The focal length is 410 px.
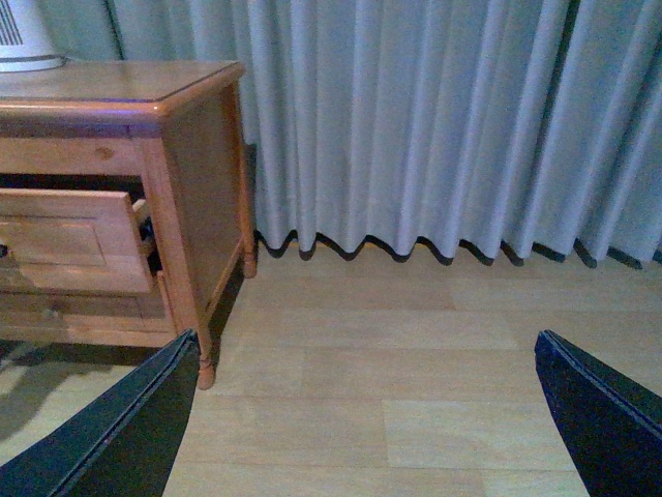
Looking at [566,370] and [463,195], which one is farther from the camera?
[463,195]

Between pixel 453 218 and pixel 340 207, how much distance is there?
11.30 inches

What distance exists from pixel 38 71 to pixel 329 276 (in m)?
0.71

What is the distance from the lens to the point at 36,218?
0.51 meters

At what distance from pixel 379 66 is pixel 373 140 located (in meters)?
0.17

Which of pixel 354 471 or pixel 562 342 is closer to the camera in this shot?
pixel 562 342

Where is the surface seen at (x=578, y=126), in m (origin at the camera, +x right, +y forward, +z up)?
(0.569, 0.938, 0.291)

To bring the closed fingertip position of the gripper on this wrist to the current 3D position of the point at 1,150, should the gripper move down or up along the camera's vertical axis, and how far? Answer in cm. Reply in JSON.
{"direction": "up", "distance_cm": 14.3}

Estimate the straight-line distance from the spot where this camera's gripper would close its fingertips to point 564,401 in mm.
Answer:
46

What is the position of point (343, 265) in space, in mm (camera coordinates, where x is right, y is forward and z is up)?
(34, 1103, -32)

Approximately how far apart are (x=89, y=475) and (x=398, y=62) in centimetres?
95.4

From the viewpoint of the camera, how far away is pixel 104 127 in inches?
18.85

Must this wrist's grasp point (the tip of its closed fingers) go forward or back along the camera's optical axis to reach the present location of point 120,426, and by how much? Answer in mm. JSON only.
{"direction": "back", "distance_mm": 31}

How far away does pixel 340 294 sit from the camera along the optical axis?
3.266 feet

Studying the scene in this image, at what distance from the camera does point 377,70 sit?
881mm

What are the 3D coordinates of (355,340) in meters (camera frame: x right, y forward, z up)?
(0.050, 0.865, -0.182)

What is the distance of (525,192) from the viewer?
3.389 ft

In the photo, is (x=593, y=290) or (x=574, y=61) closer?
(x=574, y=61)

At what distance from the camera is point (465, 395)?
2.442 feet

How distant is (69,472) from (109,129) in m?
0.51

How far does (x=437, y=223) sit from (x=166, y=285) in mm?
736

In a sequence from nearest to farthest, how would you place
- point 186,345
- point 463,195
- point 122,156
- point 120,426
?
point 120,426 < point 186,345 < point 122,156 < point 463,195

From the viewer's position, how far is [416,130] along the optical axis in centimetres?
93.1

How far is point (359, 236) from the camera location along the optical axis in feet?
3.62

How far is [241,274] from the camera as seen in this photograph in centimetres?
107.4

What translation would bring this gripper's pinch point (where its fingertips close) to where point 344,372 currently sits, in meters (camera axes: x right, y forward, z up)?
(0.018, 0.688, -0.205)

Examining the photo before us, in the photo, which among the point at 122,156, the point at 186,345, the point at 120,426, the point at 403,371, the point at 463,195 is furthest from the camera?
the point at 463,195
